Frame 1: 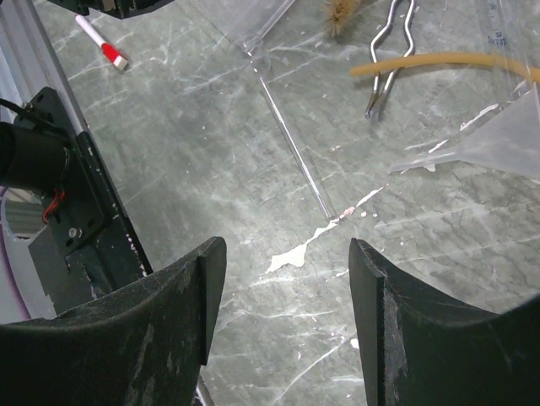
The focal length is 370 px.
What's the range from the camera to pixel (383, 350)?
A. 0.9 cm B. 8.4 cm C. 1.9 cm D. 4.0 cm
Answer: B
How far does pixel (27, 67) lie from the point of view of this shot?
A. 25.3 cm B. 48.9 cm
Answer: B
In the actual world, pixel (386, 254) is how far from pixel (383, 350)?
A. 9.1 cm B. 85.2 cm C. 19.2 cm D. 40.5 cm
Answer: C
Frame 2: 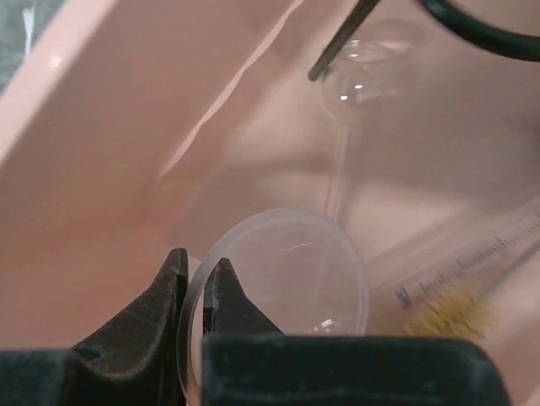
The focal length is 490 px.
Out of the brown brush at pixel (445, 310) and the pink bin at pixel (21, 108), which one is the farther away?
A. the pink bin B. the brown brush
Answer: B
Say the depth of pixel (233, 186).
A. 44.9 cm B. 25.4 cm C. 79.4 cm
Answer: B
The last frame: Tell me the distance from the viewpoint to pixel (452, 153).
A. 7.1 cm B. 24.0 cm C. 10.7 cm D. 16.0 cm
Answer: B
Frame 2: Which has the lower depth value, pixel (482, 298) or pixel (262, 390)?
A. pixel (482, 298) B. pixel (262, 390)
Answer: B
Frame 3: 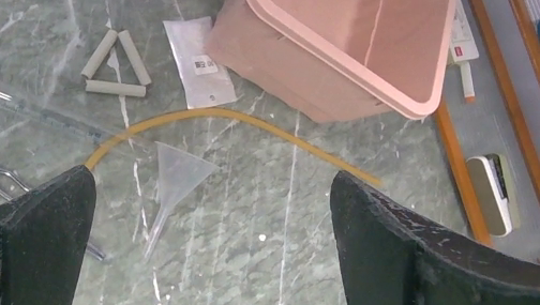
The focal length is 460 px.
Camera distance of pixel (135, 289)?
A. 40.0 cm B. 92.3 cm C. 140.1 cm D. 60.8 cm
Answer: A
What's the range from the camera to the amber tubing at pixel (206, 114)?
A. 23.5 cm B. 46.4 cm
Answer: B
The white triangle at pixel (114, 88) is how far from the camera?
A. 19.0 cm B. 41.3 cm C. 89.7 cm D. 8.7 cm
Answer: B
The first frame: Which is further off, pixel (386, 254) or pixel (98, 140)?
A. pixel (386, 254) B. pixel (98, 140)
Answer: B
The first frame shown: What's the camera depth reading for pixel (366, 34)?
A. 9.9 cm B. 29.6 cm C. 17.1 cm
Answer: B
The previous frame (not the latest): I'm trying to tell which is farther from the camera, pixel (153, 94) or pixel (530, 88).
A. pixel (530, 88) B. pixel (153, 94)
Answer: A
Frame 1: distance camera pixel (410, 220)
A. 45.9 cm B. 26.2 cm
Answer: B
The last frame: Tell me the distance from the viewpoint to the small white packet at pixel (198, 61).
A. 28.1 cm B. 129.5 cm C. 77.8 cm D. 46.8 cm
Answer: D
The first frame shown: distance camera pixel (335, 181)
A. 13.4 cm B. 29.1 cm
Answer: B
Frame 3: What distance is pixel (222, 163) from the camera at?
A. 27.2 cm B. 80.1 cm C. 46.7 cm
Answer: C
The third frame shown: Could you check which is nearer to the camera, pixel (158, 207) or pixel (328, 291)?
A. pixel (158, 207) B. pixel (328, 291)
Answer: A
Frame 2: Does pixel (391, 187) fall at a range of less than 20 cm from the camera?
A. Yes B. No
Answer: B
